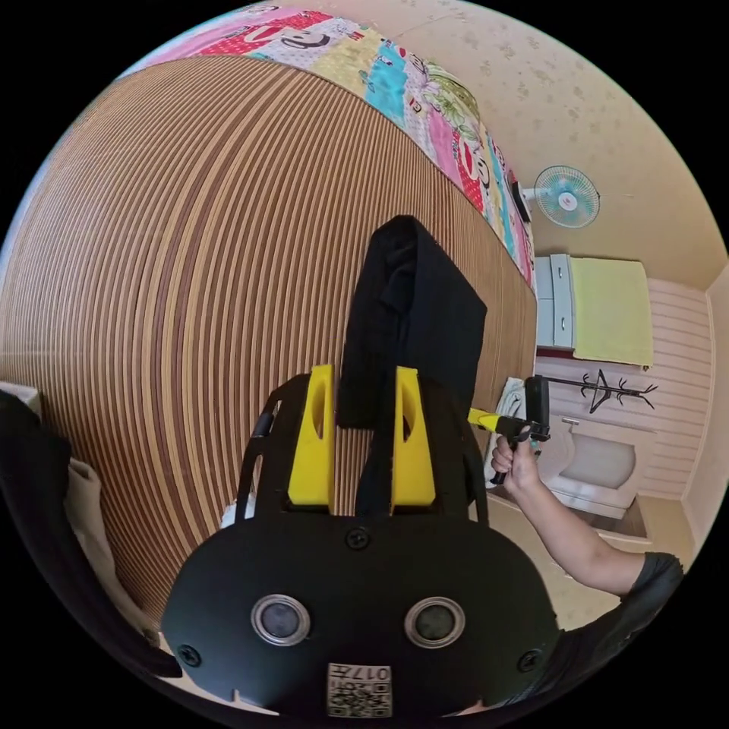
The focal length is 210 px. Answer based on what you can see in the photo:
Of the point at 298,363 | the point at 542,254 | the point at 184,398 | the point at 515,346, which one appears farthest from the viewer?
the point at 542,254

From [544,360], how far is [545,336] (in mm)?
516

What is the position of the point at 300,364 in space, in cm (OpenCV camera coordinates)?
(-7.6, -1.1, 23.0)

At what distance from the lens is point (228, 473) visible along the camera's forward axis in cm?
18.6

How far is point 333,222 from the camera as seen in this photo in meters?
0.224

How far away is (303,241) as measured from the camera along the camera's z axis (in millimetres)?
206

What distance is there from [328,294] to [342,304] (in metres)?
0.023

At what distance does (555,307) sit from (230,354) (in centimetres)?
270.7

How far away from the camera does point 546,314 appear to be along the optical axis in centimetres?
177.6

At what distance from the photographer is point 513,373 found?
83.8cm

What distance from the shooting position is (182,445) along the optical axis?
6.02 inches

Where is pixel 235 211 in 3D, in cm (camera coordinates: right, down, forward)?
(-13.3, -16.2, 15.1)

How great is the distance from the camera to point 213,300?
158 millimetres

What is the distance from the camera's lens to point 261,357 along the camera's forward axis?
201mm

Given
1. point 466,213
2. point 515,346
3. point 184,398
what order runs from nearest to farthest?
1. point 184,398
2. point 466,213
3. point 515,346

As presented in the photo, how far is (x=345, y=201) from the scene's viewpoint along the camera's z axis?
0.754ft

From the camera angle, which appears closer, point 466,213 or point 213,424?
point 213,424

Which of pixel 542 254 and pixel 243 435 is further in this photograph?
pixel 542 254

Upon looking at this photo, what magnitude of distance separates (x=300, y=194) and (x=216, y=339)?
188 mm

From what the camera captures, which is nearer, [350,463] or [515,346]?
[350,463]

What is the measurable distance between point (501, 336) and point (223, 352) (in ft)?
2.645

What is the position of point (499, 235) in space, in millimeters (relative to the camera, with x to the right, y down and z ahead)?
(506, -532, 629)

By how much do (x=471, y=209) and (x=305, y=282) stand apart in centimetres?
58.9
